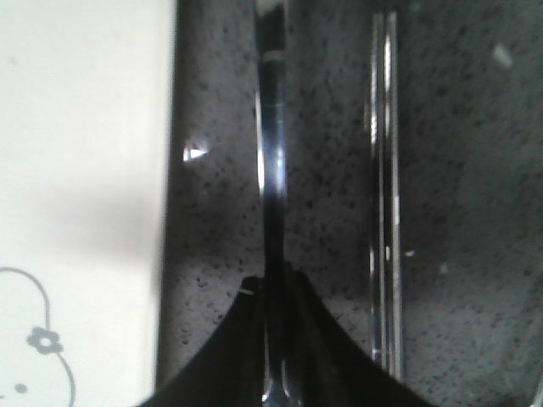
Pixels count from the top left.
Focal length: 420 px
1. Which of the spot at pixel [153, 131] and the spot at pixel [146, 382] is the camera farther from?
The spot at pixel [146, 382] is deeper.
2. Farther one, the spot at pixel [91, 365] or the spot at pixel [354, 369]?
My answer is the spot at pixel [91, 365].
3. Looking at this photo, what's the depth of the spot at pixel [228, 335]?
The camera is 8 cm from the spot at pixel [228, 335].
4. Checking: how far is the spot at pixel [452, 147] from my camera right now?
Roughly 13 cm.
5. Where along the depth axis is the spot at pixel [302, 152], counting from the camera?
Its depth is about 13 cm.
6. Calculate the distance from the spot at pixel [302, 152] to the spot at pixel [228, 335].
They're about 7 cm apart.
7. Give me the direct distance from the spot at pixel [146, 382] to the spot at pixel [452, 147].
13 cm
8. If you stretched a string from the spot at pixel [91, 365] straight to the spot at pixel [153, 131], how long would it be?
That's roughly 9 cm.
